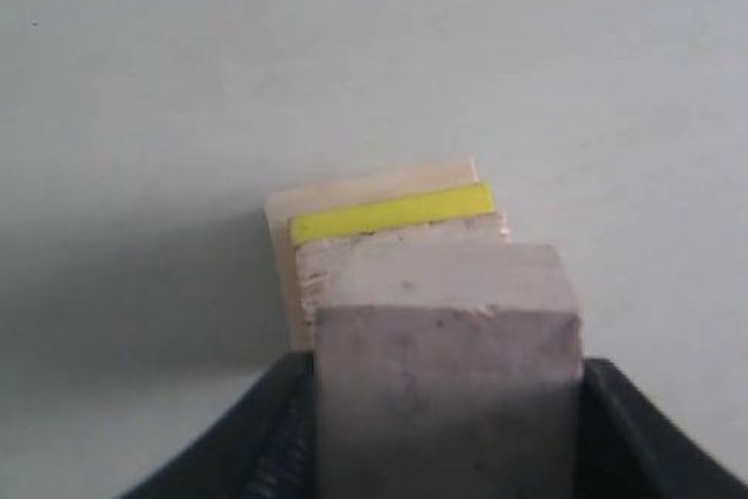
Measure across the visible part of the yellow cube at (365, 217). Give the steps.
Physical span ≈ 6.0 cm
Edge pixels: (289, 231), (489, 196)
Span in the image = √((489 - 289)² + (231 - 196)²) = 203 px
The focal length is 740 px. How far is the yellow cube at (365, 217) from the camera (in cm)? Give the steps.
Distance from the camera = focal length × physical span / span in the image = 740 × 6.0 / 203 = 21.9 cm
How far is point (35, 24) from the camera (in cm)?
34.0
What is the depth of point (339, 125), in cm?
35.5
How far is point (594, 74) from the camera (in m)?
0.37
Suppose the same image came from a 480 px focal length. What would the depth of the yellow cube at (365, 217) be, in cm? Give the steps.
Distance from the camera = focal length × physical span / span in the image = 480 × 6.0 / 203 = 14.2 cm
